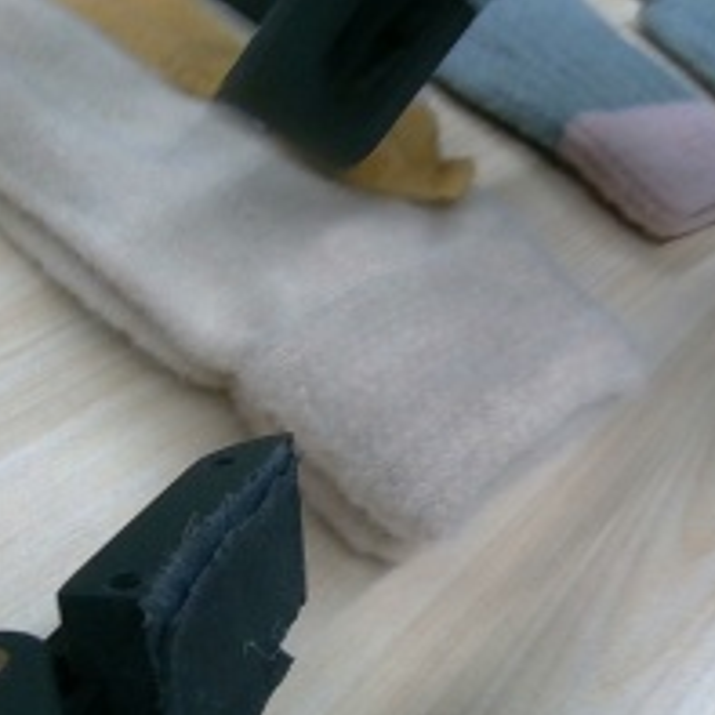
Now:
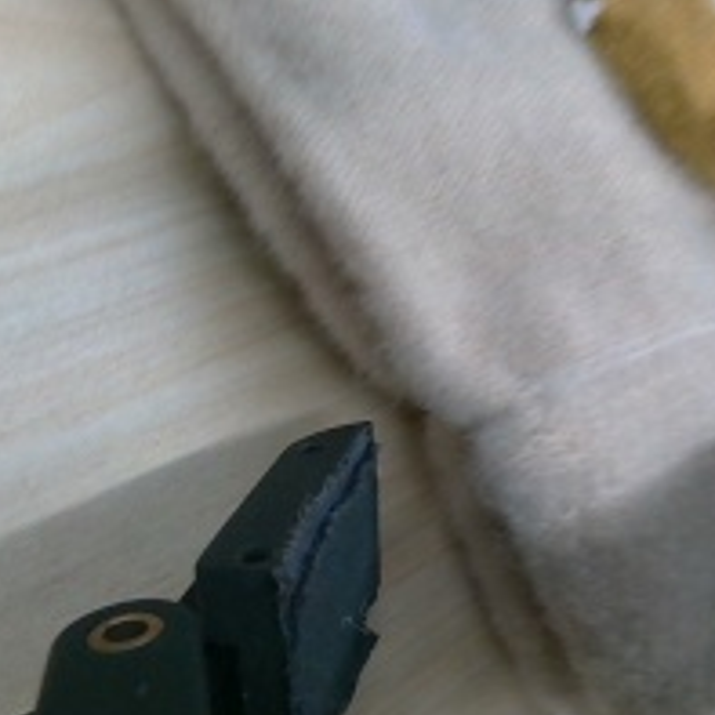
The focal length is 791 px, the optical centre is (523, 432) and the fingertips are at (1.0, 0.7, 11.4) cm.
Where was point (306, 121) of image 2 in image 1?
[97, 229]
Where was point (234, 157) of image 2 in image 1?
[68, 275]
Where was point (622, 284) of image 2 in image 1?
[315, 258]
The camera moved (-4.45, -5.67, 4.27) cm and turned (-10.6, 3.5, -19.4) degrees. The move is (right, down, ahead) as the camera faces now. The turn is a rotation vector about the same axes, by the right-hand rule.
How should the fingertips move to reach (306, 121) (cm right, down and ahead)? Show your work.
Match in image 1: (97, 229)
Lens distortion: small
With the camera's turn undone = (97, 229) rotated by (10.6, -3.5, 19.4) degrees = (123, -105)
Disparity in y = -105 − 121 = -226 px
Pixels from centre = -105 − 432 = -537 px
Depth = (focal length × move down − pixels from centre × move ahead) / disparity = (791 × (-5.67) − (-537) × 4.27) / (-226) = (-4484.97 − (-2292.99)) / (-226) = -2191.98 / (-226) = 9.7 cm
Right of the camera = (x − centre x) × depth / focal length = (306 − 523) × 9.7 / 791 = -2.7 cm
Down from the camera = (y − centre y) × depth / focal length = (121 − 432) × 9.7 / 791 = -3.8 cm
From the fingertips = (right, down, depth) − fingertips = (-2.7, -3.8, 9.7) − (1.0, 0.7, 11.4) = (-3.7, -4.5, -1.7) cm
Is that point where the fingertips would close? no
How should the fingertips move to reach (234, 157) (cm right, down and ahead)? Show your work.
Match in image 1: (68, 275)
Lens distortion: small
With the camera's turn undone = (68, 275) rotated by (10.6, -3.5, 19.4) degrees = (78, -64)
Disparity in y = -64 − 157 = -221 px
Pixels from centre = -64 − 432 = -496 px
Depth = (focal length × move down − pixels from centre × move ahead) / disparity = (791 × (-5.67) − (-496) × 4.27) / (-221) = (-4484.97 − (-2117.92)) / (-221) = -2367.05 / (-221) = 10.7 cm
Right of the camera = (x − centre x) × depth / focal length = (234 − 523) × 10.7 / 791 = -3.9 cm
Down from the camera = (y − centre y) × depth / focal length = (157 − 432) × 10.7 / 791 = -3.7 cm
From the fingertips = (right, down, depth) − fingertips = (-3.9, -3.7, 10.7) − (1.0, 0.7, 11.4) = (-4.9, -4.4, -0.7) cm
Is that point where the fingertips would close? no
